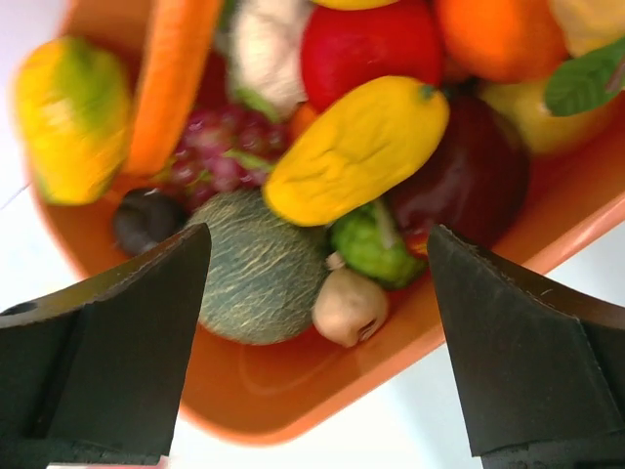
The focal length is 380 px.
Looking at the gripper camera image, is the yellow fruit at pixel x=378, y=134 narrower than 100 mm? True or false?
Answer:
true
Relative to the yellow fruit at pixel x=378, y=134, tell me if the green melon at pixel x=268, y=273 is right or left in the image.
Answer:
left
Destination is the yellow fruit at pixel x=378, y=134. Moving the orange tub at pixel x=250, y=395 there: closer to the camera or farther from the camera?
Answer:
closer
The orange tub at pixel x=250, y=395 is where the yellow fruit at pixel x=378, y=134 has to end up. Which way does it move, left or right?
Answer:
left
